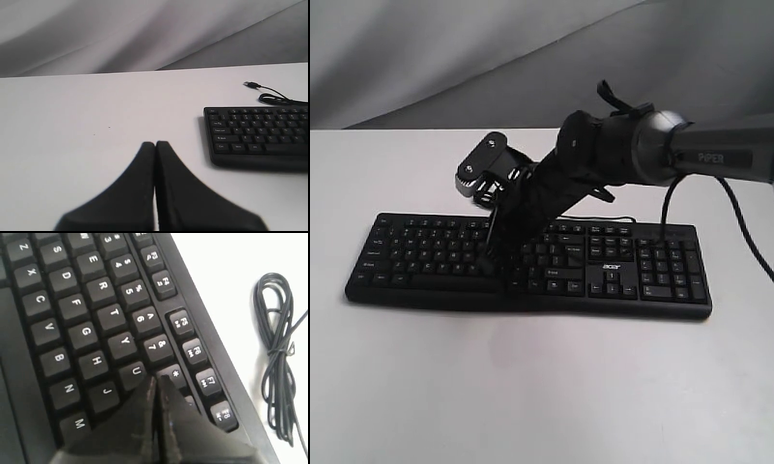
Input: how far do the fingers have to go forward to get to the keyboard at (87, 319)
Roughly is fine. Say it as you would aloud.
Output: Four centimetres
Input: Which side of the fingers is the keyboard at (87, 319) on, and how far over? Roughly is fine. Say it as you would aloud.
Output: Four centimetres left
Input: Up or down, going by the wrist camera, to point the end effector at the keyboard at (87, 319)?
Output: Up
